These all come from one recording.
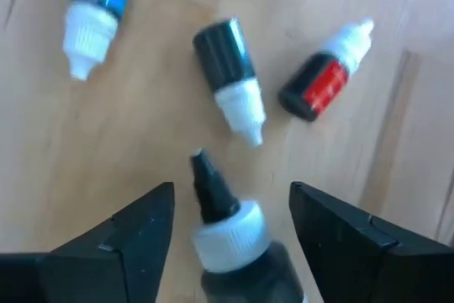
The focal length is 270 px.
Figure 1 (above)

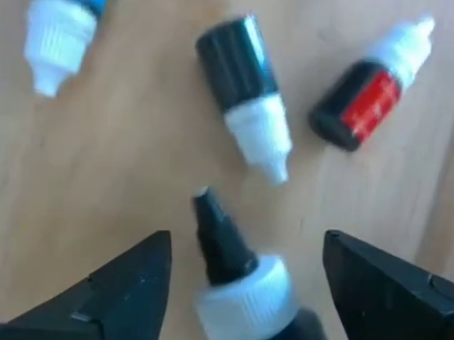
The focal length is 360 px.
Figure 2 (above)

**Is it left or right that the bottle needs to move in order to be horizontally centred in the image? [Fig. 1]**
left

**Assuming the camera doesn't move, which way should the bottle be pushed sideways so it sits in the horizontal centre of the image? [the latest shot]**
left

